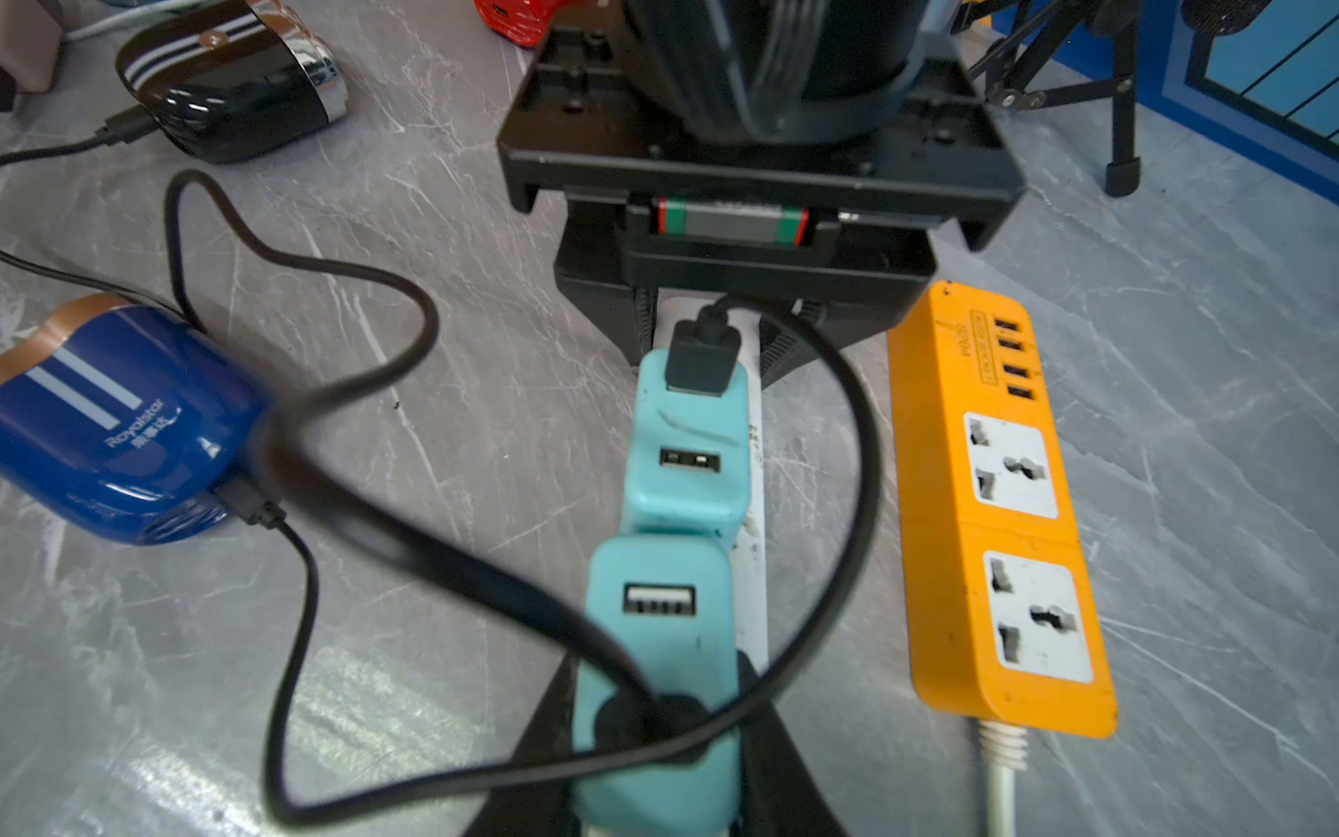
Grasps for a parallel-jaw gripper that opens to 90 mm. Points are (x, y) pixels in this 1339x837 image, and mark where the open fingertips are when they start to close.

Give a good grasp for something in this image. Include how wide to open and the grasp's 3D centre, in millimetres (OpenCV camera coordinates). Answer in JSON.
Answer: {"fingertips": [[408, 665], [496, 497]], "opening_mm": 29, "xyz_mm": [-35, 28, 84]}

